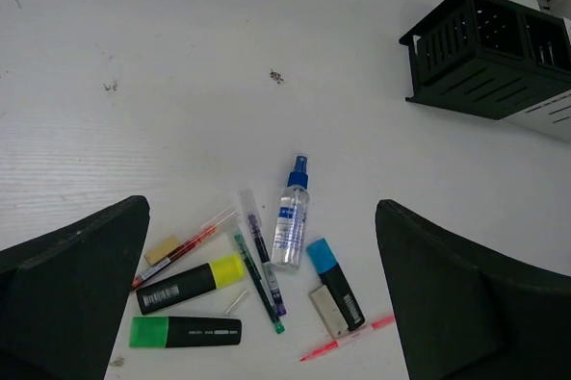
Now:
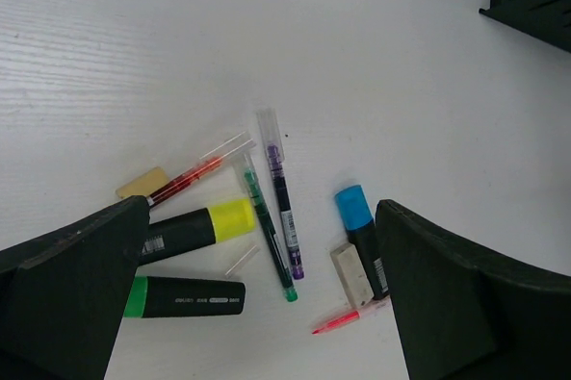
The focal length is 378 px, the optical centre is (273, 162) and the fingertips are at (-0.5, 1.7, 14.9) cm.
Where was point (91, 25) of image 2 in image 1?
[125, 147]
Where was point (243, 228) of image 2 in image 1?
[235, 276]
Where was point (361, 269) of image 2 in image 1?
[334, 305]
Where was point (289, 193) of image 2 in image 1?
[267, 249]
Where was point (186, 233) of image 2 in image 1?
[194, 282]
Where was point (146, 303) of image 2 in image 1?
[168, 336]
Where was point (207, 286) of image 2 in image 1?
[212, 321]
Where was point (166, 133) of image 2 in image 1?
[176, 212]
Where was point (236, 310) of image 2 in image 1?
[235, 340]
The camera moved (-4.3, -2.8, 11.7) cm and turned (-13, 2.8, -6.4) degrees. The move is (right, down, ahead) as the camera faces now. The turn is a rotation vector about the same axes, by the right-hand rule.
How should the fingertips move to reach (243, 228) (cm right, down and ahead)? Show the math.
Same point in image 1: (235, 276)
Lens distortion: small
Without the rotation = (235, 276) rotated by (13, -2.8, 6.4) degrees = (211, 182)
Disparity in y = 182 - 228 = -46 px
Pixels from centre = 182 - 162 = 20 px
Depth = (focal length * move down - pixels from centre * move ahead) / disparity = (378 * (-2.8) - 20 * 11.7) / (-46) = (-1058.4 - 234) / (-46) = -1292.4 / (-46) = 28.1 cm
Right of the camera = (x - centre x) * depth / focal length = (243 - 273) * 28.1 / 378 = -2.2 cm
Down from the camera = (y - centre y) * depth / focal length = (228 - 162) * 28.1 / 378 = 4.9 cm
Offset = (right, down, depth) - fingertips = (-2.2, 4.9, 28.1) - (-0.5, 1.7, 14.9) = (-1.7, 3.2, 13.2) cm
If I closed now, would that point be between the fingertips? no
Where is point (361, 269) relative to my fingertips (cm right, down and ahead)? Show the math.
Same point in image 1: (334, 305)
Lens distortion: small
Without the rotation = (334, 305) rotated by (13, -2.8, 6.4) degrees = (302, 217)
Disparity in x = 302 - 361 = -59 px
Pixels from centre = 302 - 273 = 29 px
Depth = (focal length * move right - pixels from centre * move ahead) / disparity = (378 * (-4.3) - 29 * 11.7) / (-59) = (-1625.4 - 339.3) / (-59) = -1964.7 / (-59) = 33.3 cm
Right of the camera = (x - centre x) * depth / focal length = (361 - 273) * 33.3 / 378 = 7.8 cm
Down from the camera = (y - centre y) * depth / focal length = (269 - 162) * 33.3 / 378 = 9.4 cm
Offset = (right, down, depth) - fingertips = (7.8, 9.4, 33.3) - (-0.5, 1.7, 14.9) = (8.3, 7.7, 18.4) cm
If I closed now, would that point be between the fingertips? no
